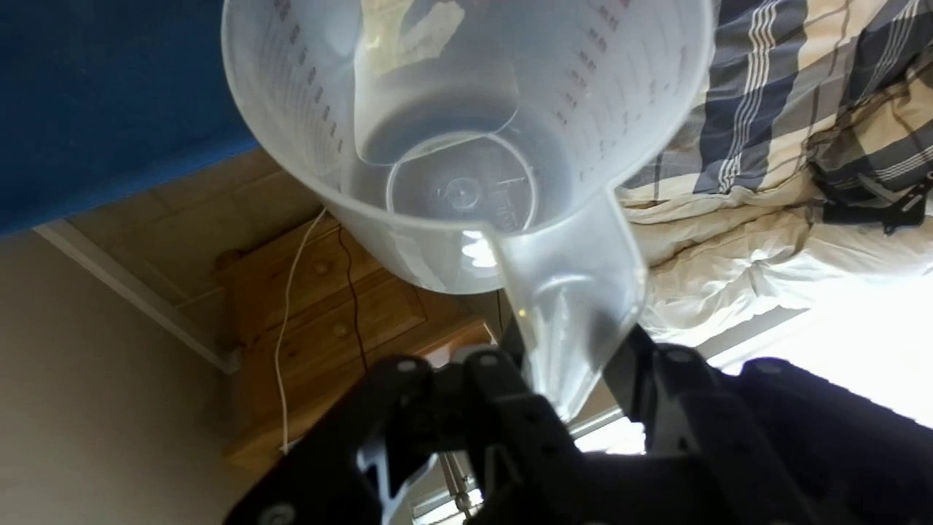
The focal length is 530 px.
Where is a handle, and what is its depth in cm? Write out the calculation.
Location: (571, 265)
Endpoints: (521, 331), (644, 283)
Size in pixels = √((644 - 521)² + (331 - 283)²) = 132 px
Actual size ≈ 3.6 cm
Distance from the camera = focal length × actual size / size in pixels = 530 × 3.6 / 132 = 14.5 cm
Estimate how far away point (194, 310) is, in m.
1.806
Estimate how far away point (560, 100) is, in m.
0.222
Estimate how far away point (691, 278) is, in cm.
122.9
